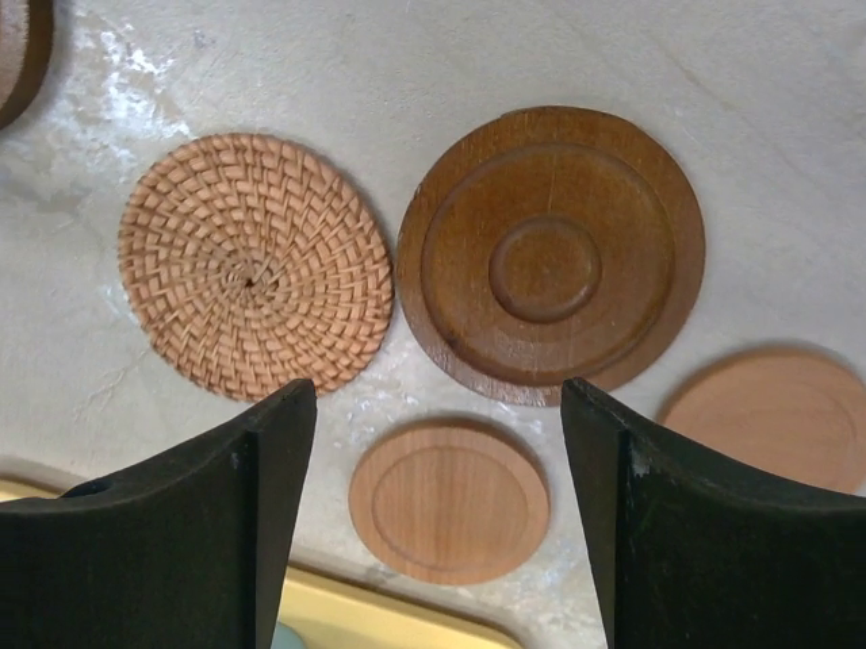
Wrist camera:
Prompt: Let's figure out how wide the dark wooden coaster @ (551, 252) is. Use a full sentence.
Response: The real-world width of the dark wooden coaster @ (551, 252) is close to 10.7 centimetres.

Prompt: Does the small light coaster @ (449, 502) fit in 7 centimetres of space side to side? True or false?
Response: false

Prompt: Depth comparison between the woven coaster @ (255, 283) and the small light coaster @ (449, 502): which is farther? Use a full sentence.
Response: Between the small light coaster @ (449, 502) and the woven coaster @ (255, 283), the one that lies farther from the camera is the small light coaster.

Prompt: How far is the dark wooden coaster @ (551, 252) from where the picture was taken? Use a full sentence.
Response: The distance from the camera to the dark wooden coaster @ (551, 252) is 19.2 centimetres.

